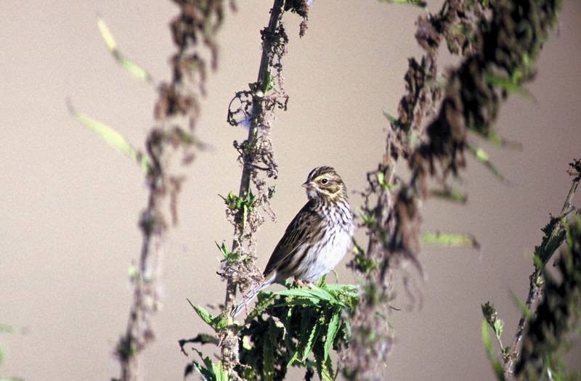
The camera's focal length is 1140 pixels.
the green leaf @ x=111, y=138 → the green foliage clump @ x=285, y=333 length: 43 cm
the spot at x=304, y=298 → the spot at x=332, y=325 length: 5 cm
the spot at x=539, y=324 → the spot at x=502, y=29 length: 23 cm
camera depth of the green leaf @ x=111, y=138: 76 cm
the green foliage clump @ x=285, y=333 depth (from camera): 113 cm
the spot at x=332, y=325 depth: 112 cm
